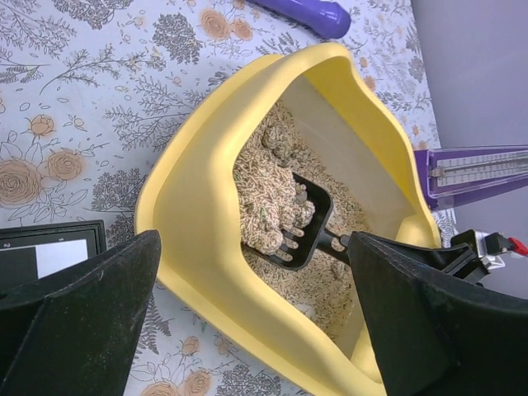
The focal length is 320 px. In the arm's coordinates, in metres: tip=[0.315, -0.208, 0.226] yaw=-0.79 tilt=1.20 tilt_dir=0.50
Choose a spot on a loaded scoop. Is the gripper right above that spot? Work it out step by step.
Loaded scoop: pixel (299, 230)
Where the gripper would land: (172, 253)
Error right in the picture ~ 0.148 m
Error up in the picture ~ 0.033 m
Picture right, in the arm's axes = (cos(yaw), sin(yaw)) = (cos(-0.79), sin(-0.79)) = (0.704, -0.710)
Picture up, in the arm's axes = (-sin(yaw), cos(yaw)) = (0.710, 0.704)
Move = error right * picture right + error up * picture up = 0.148 * (0.704, -0.710) + 0.033 * (0.710, 0.704) = (0.128, -0.082) m
Target = tip + move = (0.315, -0.208) + (0.128, -0.082) = (0.443, -0.290) m
Length of the move = sqrt(0.128**2 + (-0.082)**2) = 0.152 m
Lined up (within 0.02 m)? 0.152 >= 0.02, so no
